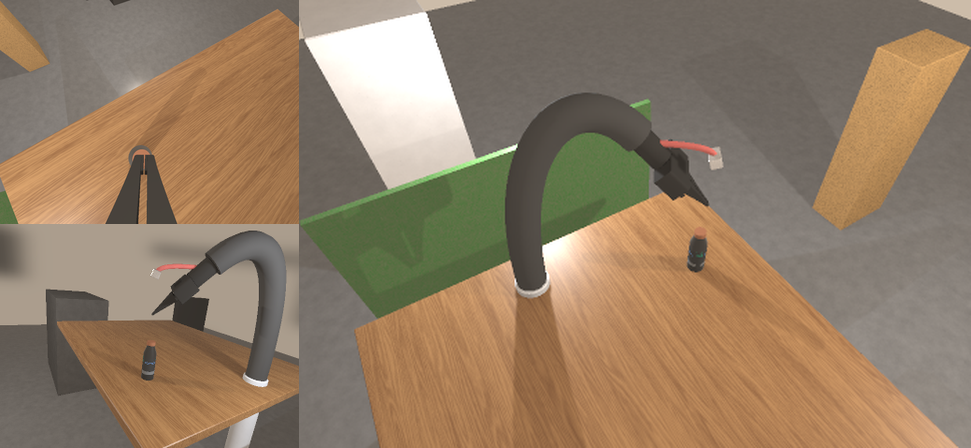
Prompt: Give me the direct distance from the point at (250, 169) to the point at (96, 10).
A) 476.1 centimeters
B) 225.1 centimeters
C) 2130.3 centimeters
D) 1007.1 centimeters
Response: B) 225.1 centimeters

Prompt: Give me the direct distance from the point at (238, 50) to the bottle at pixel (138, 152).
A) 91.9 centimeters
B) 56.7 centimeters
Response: B) 56.7 centimeters

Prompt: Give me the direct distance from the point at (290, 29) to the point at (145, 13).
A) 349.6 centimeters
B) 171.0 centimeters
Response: B) 171.0 centimeters

